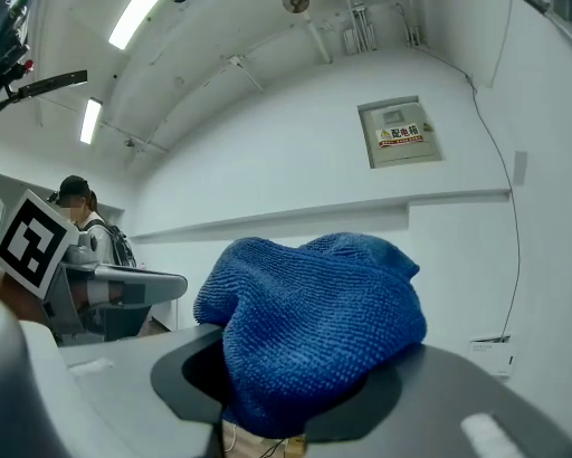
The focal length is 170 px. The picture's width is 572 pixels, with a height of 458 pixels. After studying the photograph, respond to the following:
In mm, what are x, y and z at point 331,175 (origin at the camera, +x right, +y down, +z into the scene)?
(289, -341, 1043)

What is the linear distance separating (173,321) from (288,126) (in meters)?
2.55

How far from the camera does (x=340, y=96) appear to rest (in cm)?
111.4

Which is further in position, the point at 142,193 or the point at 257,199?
the point at 142,193

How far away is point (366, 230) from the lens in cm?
103.1

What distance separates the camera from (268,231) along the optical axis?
1391 millimetres

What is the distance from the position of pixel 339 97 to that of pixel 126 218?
459.0cm

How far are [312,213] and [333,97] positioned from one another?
0.96m

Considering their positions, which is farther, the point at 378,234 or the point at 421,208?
the point at 378,234

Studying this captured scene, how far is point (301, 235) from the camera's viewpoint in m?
1.25

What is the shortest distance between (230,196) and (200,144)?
1.18 m

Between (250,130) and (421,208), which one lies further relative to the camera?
(250,130)

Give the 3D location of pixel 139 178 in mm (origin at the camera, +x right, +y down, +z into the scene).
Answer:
(-3448, -1241, 3164)

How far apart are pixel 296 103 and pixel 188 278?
7.155 ft

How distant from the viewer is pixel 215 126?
1.91m

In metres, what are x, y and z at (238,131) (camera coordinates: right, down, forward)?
(-0.497, -1.041, 1.628)

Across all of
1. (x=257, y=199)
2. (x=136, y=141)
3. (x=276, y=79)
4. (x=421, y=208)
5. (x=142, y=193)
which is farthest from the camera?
(x=142, y=193)

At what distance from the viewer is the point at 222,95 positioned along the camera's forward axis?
174.1cm

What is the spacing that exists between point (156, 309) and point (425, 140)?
11.537 ft

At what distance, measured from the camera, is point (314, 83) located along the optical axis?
4.133 ft

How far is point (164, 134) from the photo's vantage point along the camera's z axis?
2246 mm

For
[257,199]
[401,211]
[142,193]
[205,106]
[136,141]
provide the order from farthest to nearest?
[142,193] → [136,141] → [205,106] → [257,199] → [401,211]

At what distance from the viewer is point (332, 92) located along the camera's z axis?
1155mm
